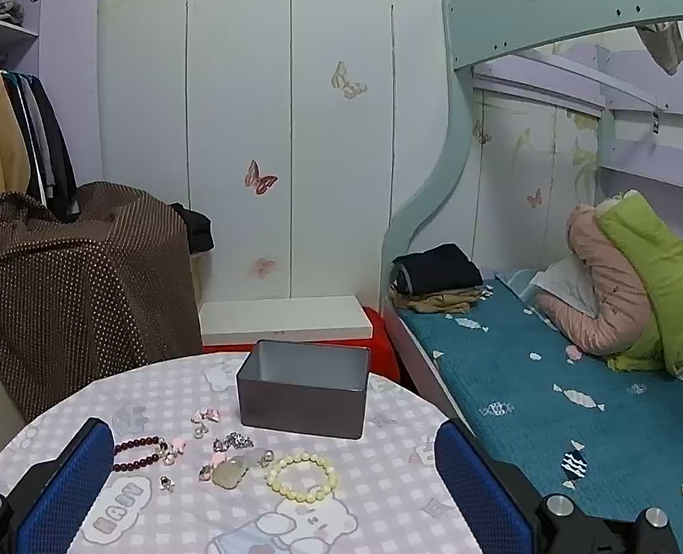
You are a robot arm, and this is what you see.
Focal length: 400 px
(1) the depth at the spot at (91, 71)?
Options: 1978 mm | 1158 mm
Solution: 1158 mm
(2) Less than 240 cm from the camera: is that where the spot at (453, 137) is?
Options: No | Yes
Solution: Yes
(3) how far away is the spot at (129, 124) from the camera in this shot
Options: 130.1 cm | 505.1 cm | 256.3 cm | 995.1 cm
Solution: 130.1 cm
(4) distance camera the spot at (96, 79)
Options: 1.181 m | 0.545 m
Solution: 1.181 m
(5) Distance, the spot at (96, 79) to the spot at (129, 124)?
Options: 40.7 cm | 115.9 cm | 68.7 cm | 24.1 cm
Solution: 24.1 cm
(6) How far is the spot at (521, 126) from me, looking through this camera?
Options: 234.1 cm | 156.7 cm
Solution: 156.7 cm
